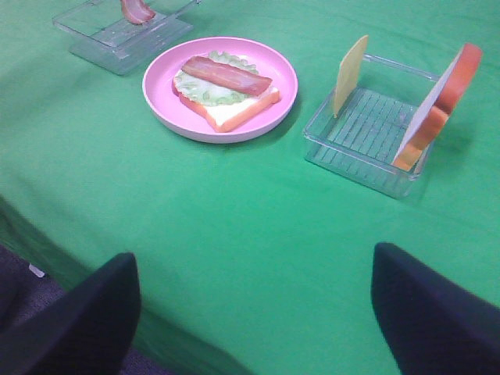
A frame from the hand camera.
Check whether the end effector's approach axis comes within 9.9mm of the bacon seen at column 228, row 76. No
how far do the fingers have to go forward to get to the yellow cheese slice seen at column 351, row 62
Roughly is fine. 418mm
how much further forward from fingertips to the plate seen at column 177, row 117
Roughly is fine. 399mm
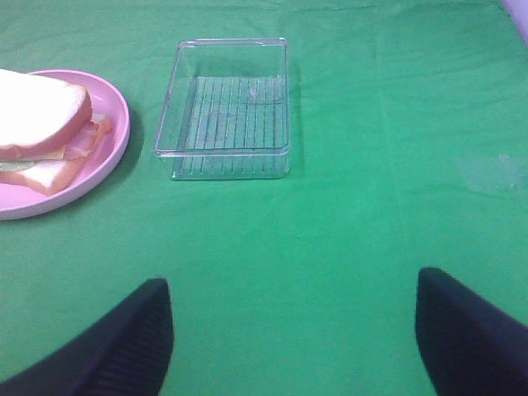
how far do the fingers have to go forward to get to the plate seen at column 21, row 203
Roughly is fine. 305mm
